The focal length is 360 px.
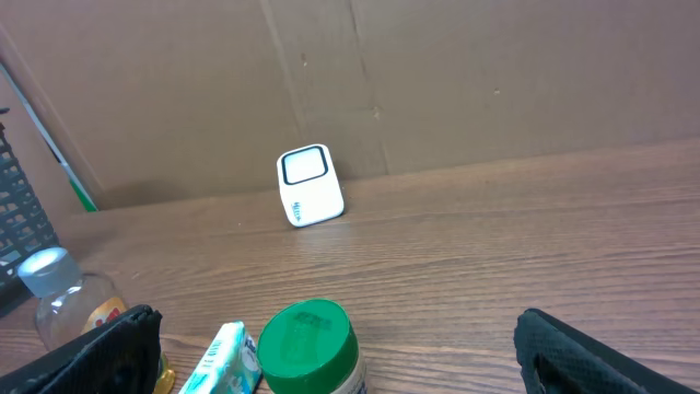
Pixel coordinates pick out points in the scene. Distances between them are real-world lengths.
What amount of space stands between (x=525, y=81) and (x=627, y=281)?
12.86 inches

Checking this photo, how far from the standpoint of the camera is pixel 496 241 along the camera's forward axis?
40.3cm

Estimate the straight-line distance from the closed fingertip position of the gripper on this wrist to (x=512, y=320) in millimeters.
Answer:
263

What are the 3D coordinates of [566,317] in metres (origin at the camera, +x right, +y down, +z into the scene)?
(0.182, 0.101, 0.291)

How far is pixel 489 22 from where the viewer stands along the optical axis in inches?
19.64

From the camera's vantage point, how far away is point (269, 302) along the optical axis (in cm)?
40.8

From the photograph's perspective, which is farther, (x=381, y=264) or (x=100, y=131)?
(x=100, y=131)

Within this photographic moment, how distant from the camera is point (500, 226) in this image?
1.399ft

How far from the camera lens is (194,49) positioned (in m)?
0.646

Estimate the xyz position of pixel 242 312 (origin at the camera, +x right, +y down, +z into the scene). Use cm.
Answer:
(-12.0, 13.3, 40.4)

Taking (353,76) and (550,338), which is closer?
(550,338)

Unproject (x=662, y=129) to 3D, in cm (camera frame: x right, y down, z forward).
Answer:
(45.5, -9.5, 50.7)

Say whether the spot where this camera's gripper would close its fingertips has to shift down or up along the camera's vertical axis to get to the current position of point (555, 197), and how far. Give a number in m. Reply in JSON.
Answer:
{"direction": "up", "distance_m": 0.032}

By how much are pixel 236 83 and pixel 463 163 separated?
1.424 ft

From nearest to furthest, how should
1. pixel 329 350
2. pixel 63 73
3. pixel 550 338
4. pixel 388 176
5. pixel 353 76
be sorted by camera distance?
pixel 550 338 < pixel 329 350 < pixel 353 76 < pixel 388 176 < pixel 63 73

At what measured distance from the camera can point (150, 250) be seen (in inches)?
24.36

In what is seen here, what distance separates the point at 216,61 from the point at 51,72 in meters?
0.430

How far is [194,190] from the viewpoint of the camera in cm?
82.3

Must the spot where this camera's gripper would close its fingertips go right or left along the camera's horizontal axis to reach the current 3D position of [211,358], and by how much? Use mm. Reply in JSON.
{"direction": "left", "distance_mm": 108}

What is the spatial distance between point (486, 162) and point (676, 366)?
1.310ft

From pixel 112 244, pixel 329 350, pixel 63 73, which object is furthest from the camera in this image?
pixel 63 73

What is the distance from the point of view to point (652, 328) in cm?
26.5

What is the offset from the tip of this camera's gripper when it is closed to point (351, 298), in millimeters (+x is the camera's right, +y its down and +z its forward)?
(5, 75, 286)

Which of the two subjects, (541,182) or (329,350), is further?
(541,182)

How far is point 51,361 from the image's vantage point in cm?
6.4

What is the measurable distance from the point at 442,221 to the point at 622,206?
0.664 ft

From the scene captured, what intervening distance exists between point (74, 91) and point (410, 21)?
74.5 centimetres
